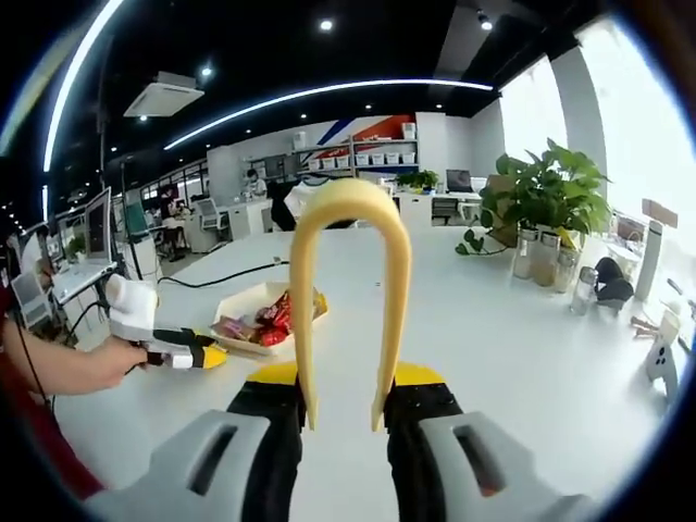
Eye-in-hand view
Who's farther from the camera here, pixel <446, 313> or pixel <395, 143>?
Comparing how far pixel <446, 313> and pixel <395, 143> are from the camera, the farther is pixel <395, 143>.

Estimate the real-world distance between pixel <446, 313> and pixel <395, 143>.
The vector from pixel <446, 313> to pixel <395, 143> has a length of 473 cm.

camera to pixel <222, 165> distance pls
The camera depth at pixel <222, 165> is 484 cm.

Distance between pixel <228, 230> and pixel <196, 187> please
Straight-line distance, pixel <228, 230> to pixel <196, 187>: 254 cm.

